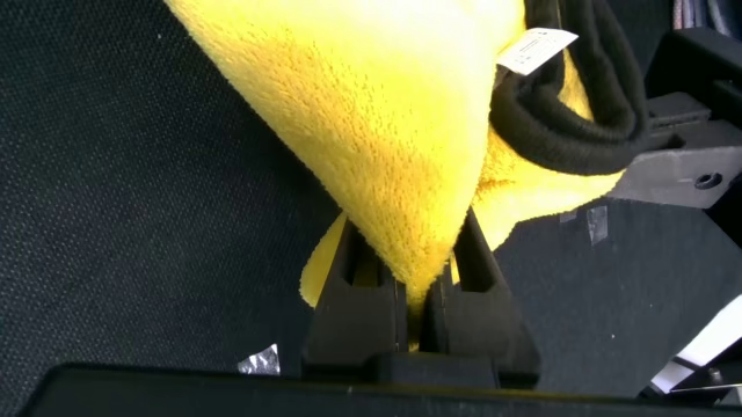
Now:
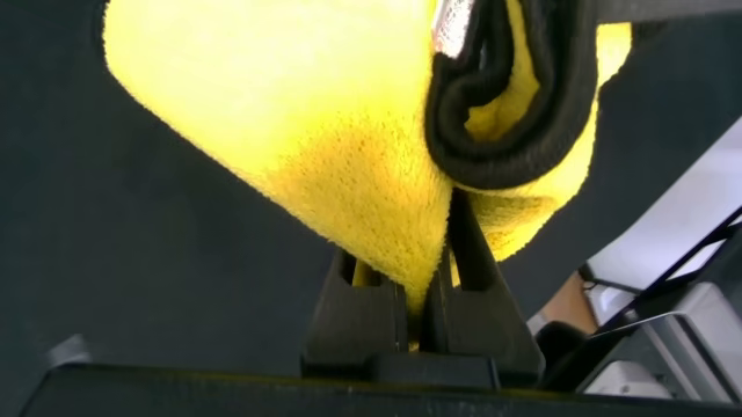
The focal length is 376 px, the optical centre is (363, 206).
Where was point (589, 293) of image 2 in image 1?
hidden
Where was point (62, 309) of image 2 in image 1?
[281, 308]
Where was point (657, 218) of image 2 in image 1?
hidden
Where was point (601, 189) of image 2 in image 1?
[724, 251]
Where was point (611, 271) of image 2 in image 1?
hidden
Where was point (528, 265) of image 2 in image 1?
[665, 317]
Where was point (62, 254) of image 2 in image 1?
[298, 230]
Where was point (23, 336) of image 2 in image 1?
[231, 338]
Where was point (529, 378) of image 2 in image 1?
on the gripper
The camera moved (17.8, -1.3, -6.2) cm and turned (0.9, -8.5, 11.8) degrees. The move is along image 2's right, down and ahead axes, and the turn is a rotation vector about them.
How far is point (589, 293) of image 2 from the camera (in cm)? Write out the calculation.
In image 1: hidden, so can't triangulate
Depth by eye ≈ 115.8 cm
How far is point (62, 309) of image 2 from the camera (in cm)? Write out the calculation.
In image 1: (281, 308)
Lens distortion: small
Without the rotation = (281, 308) rotated by (-0.9, 8.5, -11.8) degrees = (360, 321)
Disparity in x = 360 - 62 = 298 px
Pixels from centre = 360 - 363 = -3 px
Depth = (focal length × move right - pixels from centre × move ahead) / disparity = (376 × 17.8 - (-3) × (-6.2)) / 298 = (6692.8 - 18.6) / 298 = 6674.2 / 298 = 22.4 cm
